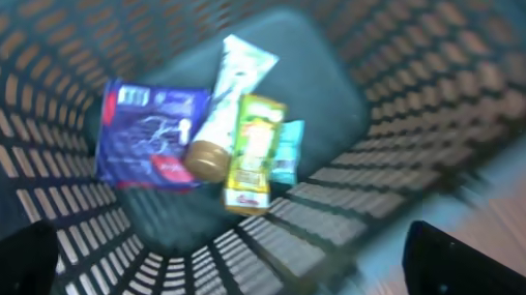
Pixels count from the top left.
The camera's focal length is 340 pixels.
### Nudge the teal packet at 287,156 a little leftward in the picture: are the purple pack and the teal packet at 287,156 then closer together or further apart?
closer together

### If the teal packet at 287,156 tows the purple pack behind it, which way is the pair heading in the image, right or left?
right

